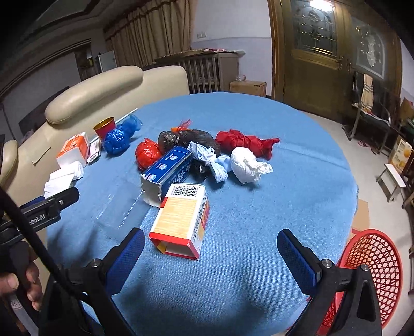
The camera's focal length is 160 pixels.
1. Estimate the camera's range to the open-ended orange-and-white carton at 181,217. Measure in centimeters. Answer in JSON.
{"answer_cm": 16.6}
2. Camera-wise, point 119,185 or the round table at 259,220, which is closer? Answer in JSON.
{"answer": "round table at 259,220"}
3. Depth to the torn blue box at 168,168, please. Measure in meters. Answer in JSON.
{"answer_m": 0.216}
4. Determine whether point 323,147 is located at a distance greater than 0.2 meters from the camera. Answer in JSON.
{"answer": true}
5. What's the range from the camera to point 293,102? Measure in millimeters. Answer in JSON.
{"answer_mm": 2054}
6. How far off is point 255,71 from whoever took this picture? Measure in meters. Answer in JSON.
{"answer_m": 1.986}
